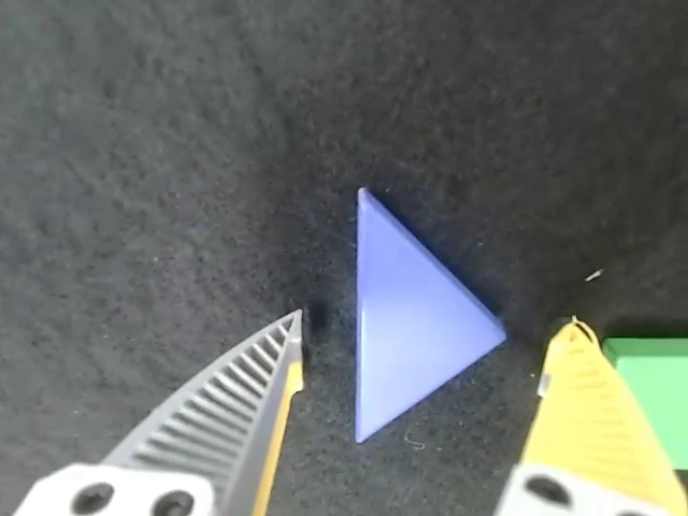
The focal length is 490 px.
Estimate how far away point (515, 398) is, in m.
0.126
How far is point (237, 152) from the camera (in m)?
0.106
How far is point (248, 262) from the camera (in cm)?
11.6
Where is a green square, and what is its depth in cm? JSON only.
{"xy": [657, 376], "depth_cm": 10.9}
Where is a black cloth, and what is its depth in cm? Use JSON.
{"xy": [160, 130], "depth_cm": 10.5}
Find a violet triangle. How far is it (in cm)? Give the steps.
Position in the image: (407, 324)
Endpoints: (357, 315), (494, 316)
Size in the image = sqrt((494 - 357)**2 + (316 - 315)**2) = 137 px
True size ~ 3.3 cm
Distance from the camera = focal length * true size / size in the image = 490 * 3.3 / 137 = 11.8 cm
